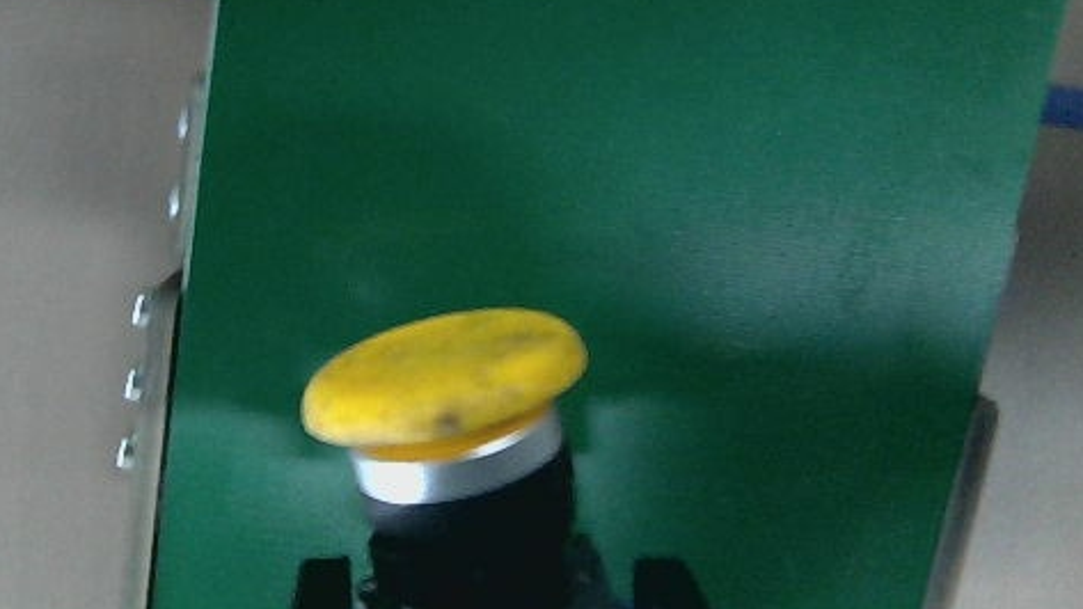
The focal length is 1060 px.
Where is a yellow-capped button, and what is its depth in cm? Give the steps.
Location: (443, 385)
Edge pixels: (303, 422), (585, 352)
Span in pixels = √((585 − 303)² + (422 − 352)²) = 291 px
Physical span ≈ 4.2 cm
Distance = focal length × physical span ÷ span in pixels = 1060 × 4.2 ÷ 291 = 15.3 cm
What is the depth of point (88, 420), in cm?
27.3
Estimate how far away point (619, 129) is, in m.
0.186
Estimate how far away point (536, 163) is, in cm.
18.8
